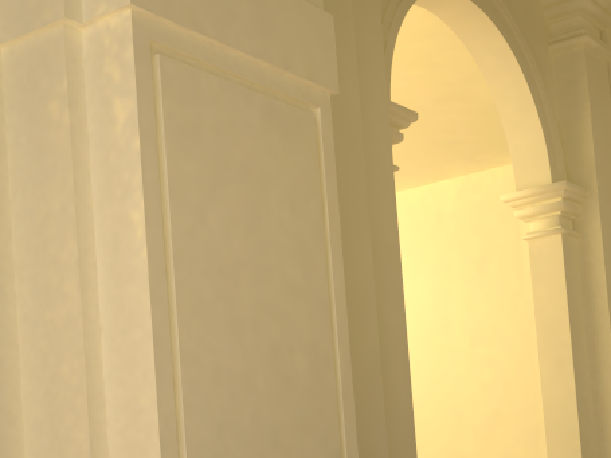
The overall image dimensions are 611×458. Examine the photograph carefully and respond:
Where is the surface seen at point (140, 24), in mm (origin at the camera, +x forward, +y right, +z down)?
(5320, -686, -844)

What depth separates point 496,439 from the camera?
18.3 meters

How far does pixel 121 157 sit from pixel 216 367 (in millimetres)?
970

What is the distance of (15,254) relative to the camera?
5392 millimetres

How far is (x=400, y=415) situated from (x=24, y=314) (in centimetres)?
312

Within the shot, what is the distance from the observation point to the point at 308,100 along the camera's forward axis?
621 cm

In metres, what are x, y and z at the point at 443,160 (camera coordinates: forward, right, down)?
(18.55, 2.15, -1.05)

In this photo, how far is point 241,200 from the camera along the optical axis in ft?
18.4

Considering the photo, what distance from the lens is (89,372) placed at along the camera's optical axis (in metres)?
5.04

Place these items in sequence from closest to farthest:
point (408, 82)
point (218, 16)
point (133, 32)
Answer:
point (133, 32)
point (218, 16)
point (408, 82)

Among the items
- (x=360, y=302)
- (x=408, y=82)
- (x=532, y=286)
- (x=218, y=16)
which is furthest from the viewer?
(x=408, y=82)

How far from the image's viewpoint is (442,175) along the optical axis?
19.3 meters

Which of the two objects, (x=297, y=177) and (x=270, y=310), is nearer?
(x=270, y=310)

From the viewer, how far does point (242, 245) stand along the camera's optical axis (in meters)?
5.55

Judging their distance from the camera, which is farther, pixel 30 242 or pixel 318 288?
pixel 318 288

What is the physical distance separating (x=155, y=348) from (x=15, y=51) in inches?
60.2

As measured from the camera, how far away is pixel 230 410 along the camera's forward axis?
5.24m

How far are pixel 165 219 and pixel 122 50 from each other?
73cm

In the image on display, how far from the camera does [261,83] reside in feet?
19.4

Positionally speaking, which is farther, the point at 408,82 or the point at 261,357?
the point at 408,82

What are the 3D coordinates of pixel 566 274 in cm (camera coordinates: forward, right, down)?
(1082, 241, 41)

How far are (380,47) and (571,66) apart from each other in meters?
3.73

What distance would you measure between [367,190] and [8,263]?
3.08 metres
